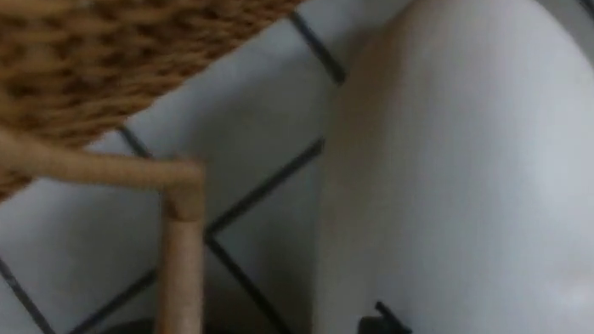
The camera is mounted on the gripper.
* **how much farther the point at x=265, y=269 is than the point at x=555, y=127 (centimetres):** 5.9
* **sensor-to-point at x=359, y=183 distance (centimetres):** 12.3
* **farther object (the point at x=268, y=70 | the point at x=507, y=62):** point at x=268, y=70
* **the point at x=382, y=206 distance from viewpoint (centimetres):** 11.7
